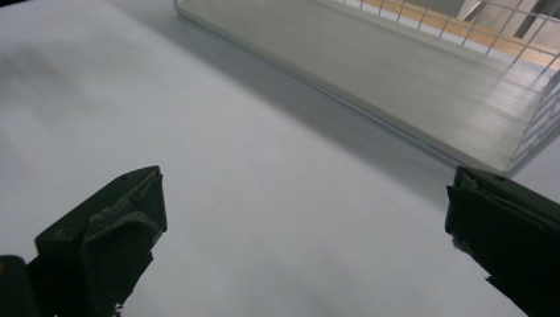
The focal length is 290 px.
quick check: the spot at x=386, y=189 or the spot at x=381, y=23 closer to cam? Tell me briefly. Closer: the spot at x=386, y=189
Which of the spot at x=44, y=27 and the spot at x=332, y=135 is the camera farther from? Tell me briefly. The spot at x=44, y=27 is further.
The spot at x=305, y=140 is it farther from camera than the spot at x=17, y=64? No
